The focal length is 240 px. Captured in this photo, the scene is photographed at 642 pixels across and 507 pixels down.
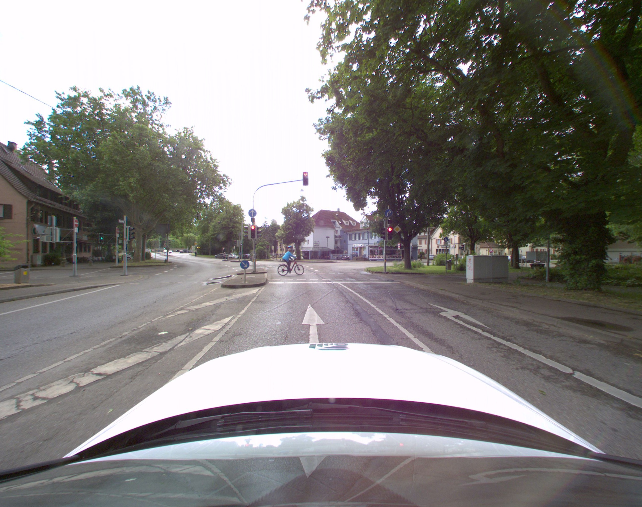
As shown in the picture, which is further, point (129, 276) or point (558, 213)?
point (129, 276)

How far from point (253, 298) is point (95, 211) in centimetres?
3646

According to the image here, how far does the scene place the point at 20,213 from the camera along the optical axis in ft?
74.7

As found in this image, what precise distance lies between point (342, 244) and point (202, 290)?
196 feet

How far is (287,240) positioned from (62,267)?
29.2 metres

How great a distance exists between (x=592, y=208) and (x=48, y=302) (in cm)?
1647

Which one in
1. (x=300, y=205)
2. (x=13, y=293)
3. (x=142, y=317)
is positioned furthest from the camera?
(x=300, y=205)

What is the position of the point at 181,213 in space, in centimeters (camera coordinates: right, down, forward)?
(-2217, -586, 3698)

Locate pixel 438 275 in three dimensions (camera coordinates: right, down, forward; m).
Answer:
(7.98, 1.67, 17.02)

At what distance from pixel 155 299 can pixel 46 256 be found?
30.3 metres

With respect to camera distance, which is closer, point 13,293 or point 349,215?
point 13,293

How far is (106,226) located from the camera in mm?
31295

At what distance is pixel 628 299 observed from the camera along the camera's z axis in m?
7.01

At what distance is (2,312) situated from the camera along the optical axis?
20.9 ft

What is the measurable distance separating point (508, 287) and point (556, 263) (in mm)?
1662

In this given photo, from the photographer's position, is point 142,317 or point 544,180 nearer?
point 142,317

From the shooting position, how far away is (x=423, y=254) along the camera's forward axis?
67751 millimetres

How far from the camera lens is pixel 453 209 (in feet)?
99.6

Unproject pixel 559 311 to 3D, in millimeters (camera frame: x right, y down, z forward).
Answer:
(5533, 1377, 5680)

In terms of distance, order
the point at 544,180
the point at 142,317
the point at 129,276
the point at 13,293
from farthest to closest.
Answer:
the point at 129,276 > the point at 13,293 > the point at 544,180 > the point at 142,317

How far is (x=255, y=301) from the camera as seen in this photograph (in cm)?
758

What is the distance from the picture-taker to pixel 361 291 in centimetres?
933

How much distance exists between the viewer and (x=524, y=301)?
690cm
